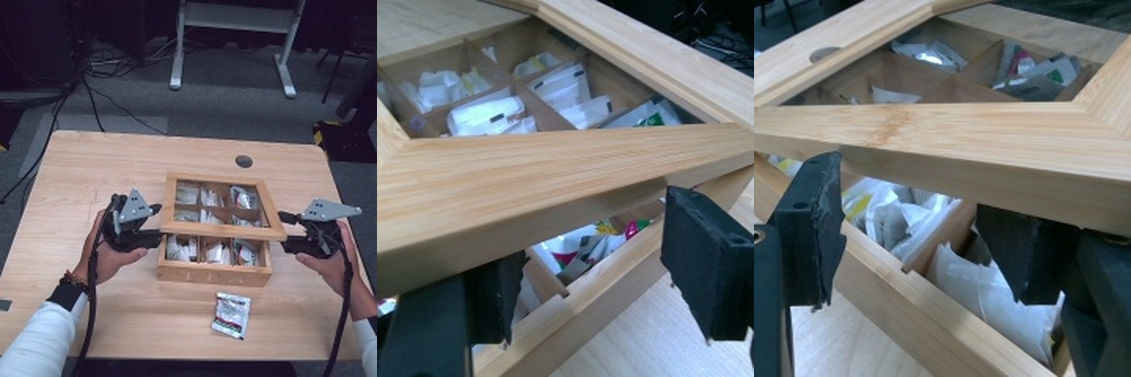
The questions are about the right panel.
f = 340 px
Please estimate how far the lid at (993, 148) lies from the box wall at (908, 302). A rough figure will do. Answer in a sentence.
The distance of the lid at (993, 148) from the box wall at (908, 302) is about 3 inches.
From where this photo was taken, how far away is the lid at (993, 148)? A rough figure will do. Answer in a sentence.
The lid at (993, 148) appears at a camera distance of 3 inches.
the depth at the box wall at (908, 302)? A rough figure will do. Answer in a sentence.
From the viewpoint of this photo, the box wall at (908, 302) is 5 inches away.
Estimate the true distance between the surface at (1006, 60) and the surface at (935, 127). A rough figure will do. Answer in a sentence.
The distance of the surface at (1006, 60) from the surface at (935, 127) is about 8 inches.
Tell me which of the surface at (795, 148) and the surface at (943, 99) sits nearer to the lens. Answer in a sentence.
Weighing the surface at (795, 148) against the surface at (943, 99) for camera distance, the nearer is the surface at (795, 148).
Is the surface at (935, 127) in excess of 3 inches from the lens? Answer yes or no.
yes
